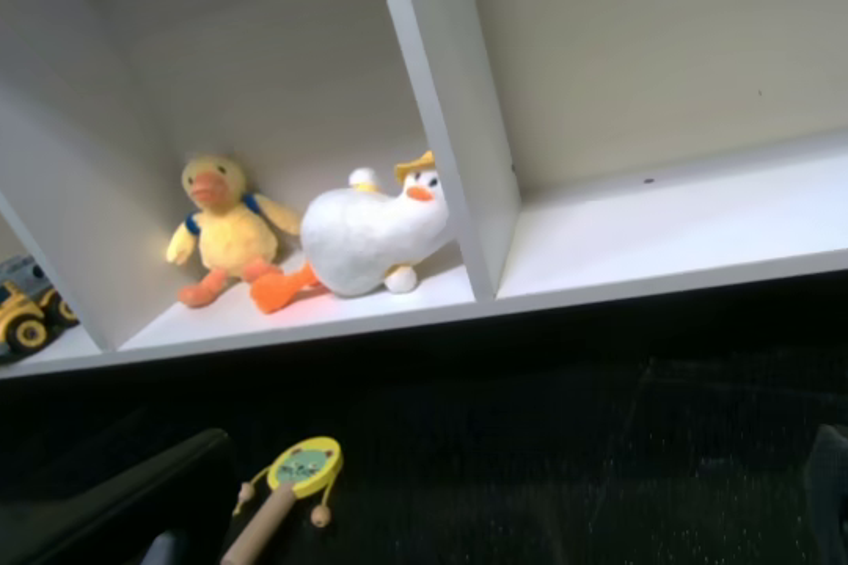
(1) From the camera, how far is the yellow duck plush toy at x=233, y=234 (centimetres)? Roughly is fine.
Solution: roughly 45 centimeters
